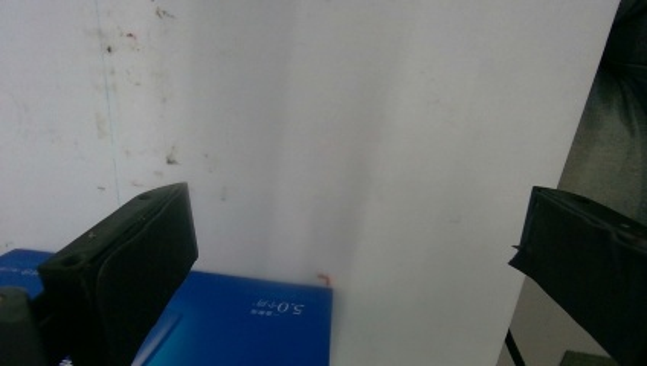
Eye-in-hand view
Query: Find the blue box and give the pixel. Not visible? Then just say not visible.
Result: x=252, y=321
